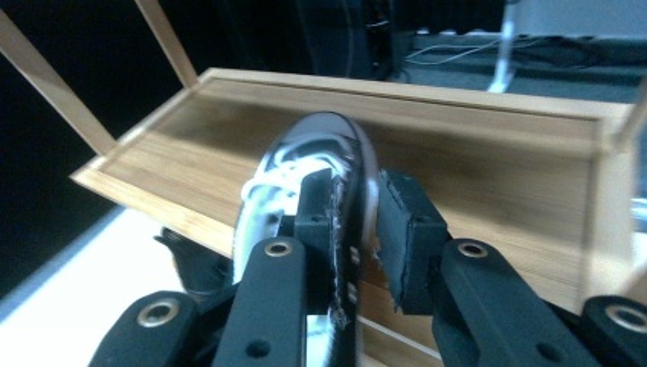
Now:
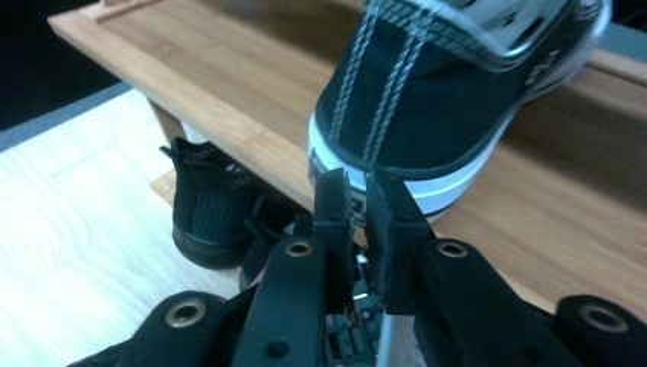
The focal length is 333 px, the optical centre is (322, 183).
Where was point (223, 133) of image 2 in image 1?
[171, 223]
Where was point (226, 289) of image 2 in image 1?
hidden
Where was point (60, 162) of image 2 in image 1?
[104, 263]
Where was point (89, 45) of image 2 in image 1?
[96, 187]
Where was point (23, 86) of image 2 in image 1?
[72, 212]
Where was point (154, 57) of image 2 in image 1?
[134, 184]
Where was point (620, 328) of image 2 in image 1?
on the gripper
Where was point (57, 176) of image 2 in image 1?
[104, 274]
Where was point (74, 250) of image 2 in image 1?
hidden
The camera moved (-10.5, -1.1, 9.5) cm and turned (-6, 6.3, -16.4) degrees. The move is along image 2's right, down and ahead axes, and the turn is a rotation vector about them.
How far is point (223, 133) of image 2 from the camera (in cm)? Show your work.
Match in image 1: (171, 223)
Lens distortion: small
With the camera's turn undone = (171, 223) rotated by (6, -6.3, 16.4) degrees = (124, 138)
Shift in x = 124 - 223 = -99 px
Pixels from centre = 124 - 322 = -198 px
Depth = (focal length * move right - pixels from centre * move ahead) / shift = (333 * (-10.5) - (-198) * 9.5) / (-99) = (-3496.5 - (-1881)) / (-99) = -1615.5 / (-99) = 16.3 cm
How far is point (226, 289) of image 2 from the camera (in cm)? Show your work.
Match in image 1: hidden, so can't triangulate
Estimated depth ~ 30.4 cm
